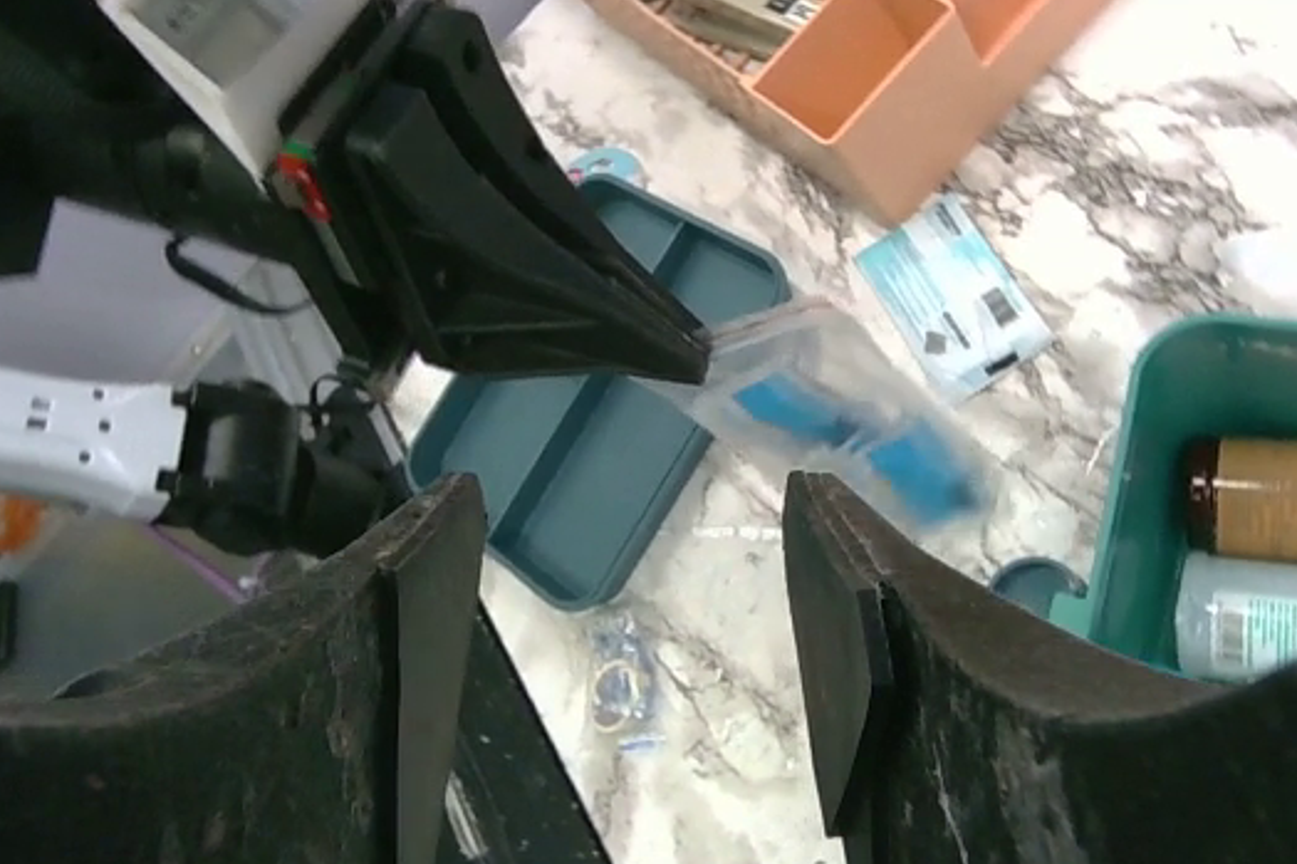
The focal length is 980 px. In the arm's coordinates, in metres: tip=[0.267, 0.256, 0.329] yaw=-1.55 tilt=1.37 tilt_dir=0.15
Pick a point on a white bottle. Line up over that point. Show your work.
White bottle: pixel (1248, 620)
Where the gripper would land: (1047, 698)
Error right in the picture ≈ 0.079 m
Error up in the picture ≈ 0.015 m
Picture right, in the arm's axes = (cos(yaw), sin(yaw)) = (cos(-1.55), sin(-1.55)) = (0.021, -1.000)
Picture up, in the arm's axes = (-sin(yaw), cos(yaw)) = (1.000, 0.021)
Move = error right · picture right + error up · picture up = 0.079 · (0.021, -1.000) + 0.015 · (1.000, 0.021) = (0.017, -0.079) m
Goal = tip + move = (0.267, 0.256) + (0.017, -0.079) = (0.284, 0.177) m
Length of the move = √(0.017² + (-0.079)²) = 0.081 m
Lined up to begin with (within 0.02 m)? 0.081 ≥ 0.02, so no
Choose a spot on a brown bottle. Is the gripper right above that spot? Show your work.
Brown bottle: pixel (1263, 498)
Where the gripper would land: (1047, 698)
Error right in the picture ≈ 0.093 m
Error up in the picture ≈ 0.056 m
Picture right, in the arm's axes = (cos(yaw), sin(yaw)) = (cos(-1.55), sin(-1.55)) = (0.021, -1.000)
Picture up, in the arm's axes = (-sin(yaw), cos(yaw)) = (1.000, 0.021)
Move = error right · picture right + error up · picture up = 0.093 · (0.021, -1.000) + 0.056 · (1.000, 0.021) = (0.058, -0.092) m
Goal = tip + move = (0.267, 0.256) + (0.058, -0.092) = (0.325, 0.164) m
Length of the move = √(0.058² + (-0.092)²) = 0.109 m
Lined up (within 0.02 m)? 0.109 ≥ 0.02, so no
